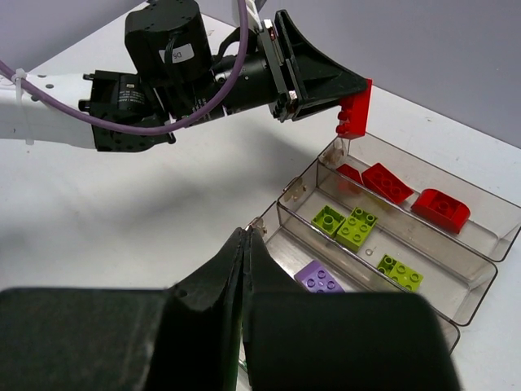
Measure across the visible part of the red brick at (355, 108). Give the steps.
Physical size ≈ 3.0 cm
Opposite edges: (341, 106), (368, 110)
Size in the image = sqrt((368 - 341)^2 + (110 - 106)^2) = 27 px
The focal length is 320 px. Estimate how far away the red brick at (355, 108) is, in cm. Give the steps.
Distance from the camera = focal length * physical size / size in the image = 320 * 3.0 / 27 = 35.6 cm
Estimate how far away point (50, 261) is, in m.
0.450
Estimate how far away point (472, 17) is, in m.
0.390
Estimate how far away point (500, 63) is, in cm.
40.1
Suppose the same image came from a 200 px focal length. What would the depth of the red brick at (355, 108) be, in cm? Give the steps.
Distance from the camera = focal length * physical size / size in the image = 200 * 3.0 / 27 = 22.2 cm
